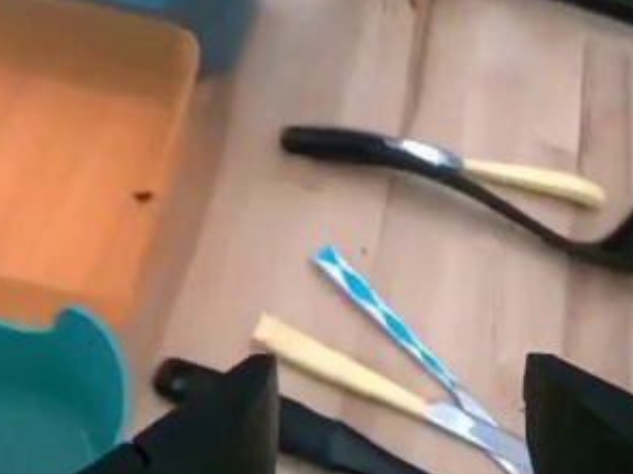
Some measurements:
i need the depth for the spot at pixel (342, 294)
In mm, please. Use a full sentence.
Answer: The z-distance from the camera to the spot at pixel (342, 294) is 440 millimeters.
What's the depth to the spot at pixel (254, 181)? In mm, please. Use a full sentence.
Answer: In camera coordinates, the spot at pixel (254, 181) has a depth of 469 millimeters.
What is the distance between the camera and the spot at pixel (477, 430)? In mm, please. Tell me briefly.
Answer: The spot at pixel (477, 430) sits 410 millimeters from the camera.
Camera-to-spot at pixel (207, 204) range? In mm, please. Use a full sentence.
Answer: The spot at pixel (207, 204) is at a depth of 455 millimeters.
